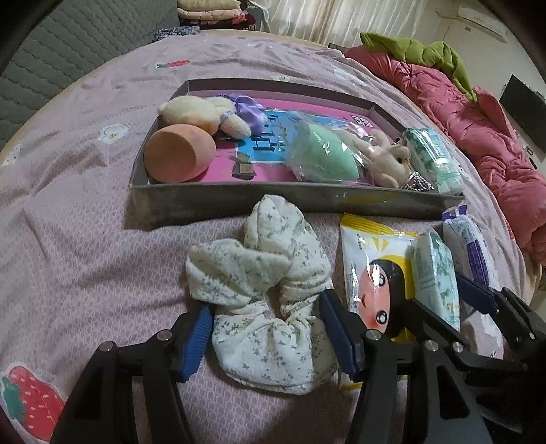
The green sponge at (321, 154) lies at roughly 13.2cm from the camera.
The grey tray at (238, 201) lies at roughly 11.2cm from the camera.
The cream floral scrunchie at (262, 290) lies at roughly 9.4cm from the camera.
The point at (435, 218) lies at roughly 17.3cm from the camera.
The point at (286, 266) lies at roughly 9.3cm from the camera.
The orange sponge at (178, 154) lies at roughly 11.3cm from the camera.
